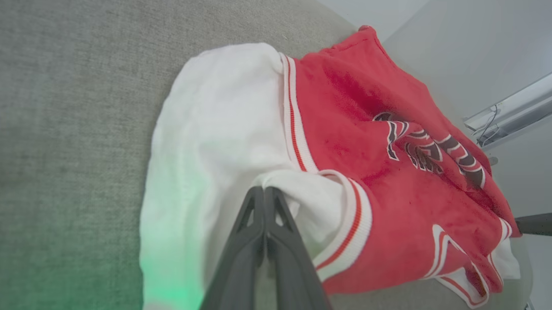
Between the spot at pixel <304, 60> and the spot at pixel <309, 161>, the greater distance from the camera belongs to the spot at pixel <304, 60>.
As for the spot at pixel <149, 67> and the spot at pixel <361, 94>, the farther away is the spot at pixel <361, 94>.
A string stretched from the spot at pixel <107, 202> to the spot at pixel <374, 141> would measure 16.0 centimetres.
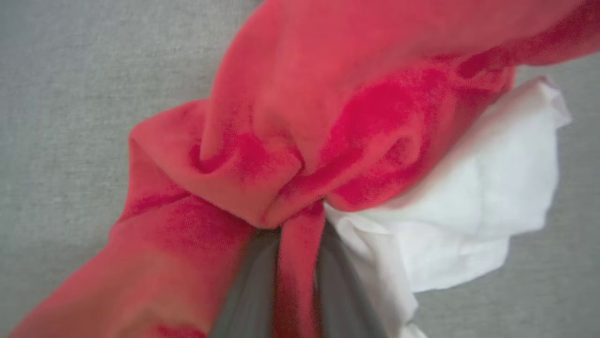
Between the spot at pixel <532, 312> and the spot at pixel <60, 41>, the greater distance from the camera belongs to the spot at pixel <60, 41>.
As for the spot at pixel <159, 42> and the spot at pixel <453, 300>, the farther away is the spot at pixel <159, 42>.
A string stretched from the spot at pixel <532, 312> to the spot at pixel <513, 312> would measure 1.0 centimetres.
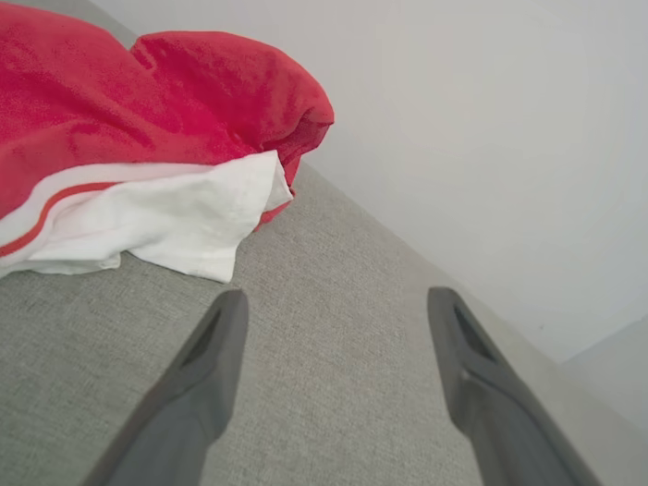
Between the spot at pixel <305, 275> and the spot at pixel <324, 471>, the greater distance from the camera belongs to the spot at pixel <305, 275>.
As for the spot at pixel <425, 384> and the spot at pixel <343, 438>, the farther away is the spot at pixel <425, 384>.
A string stretched from the spot at pixel <343, 438> to the spot at pixel <425, 384> would measure 7.9 centimetres.
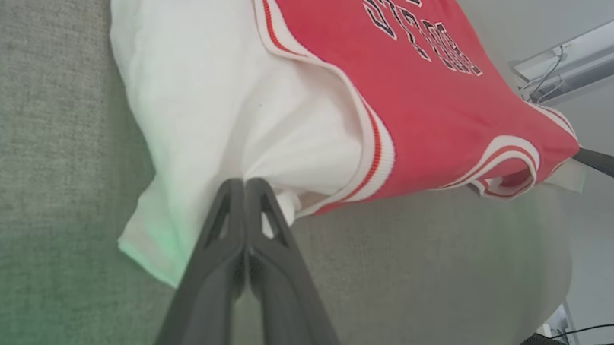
Between the spot at pixel <273, 272> and the spot at pixel <124, 263>, the greater distance from the camera belongs to the spot at pixel <124, 263>.
A string stretched from the spot at pixel <82, 192> to the spot at pixel <104, 109> would measure 2.7 centimetres.
